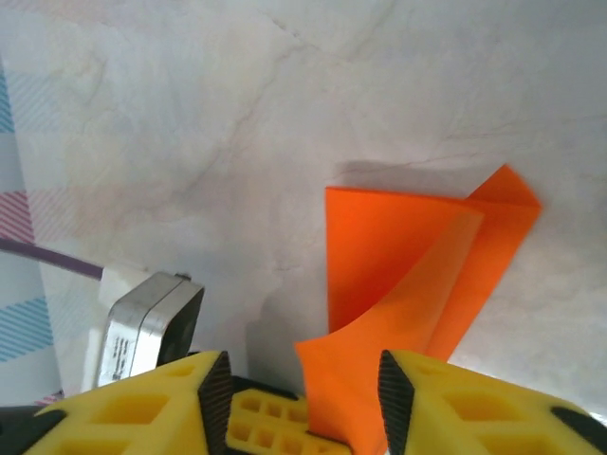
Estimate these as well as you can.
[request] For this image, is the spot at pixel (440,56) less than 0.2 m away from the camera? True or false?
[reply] true
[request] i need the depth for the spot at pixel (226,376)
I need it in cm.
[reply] 8.8
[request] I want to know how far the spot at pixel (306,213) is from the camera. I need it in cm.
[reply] 17.4
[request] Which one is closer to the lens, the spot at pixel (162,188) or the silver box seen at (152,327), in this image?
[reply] silver box seen at (152,327)
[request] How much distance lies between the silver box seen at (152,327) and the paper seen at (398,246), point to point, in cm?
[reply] 9.6
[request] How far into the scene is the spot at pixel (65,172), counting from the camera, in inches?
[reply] 15.5
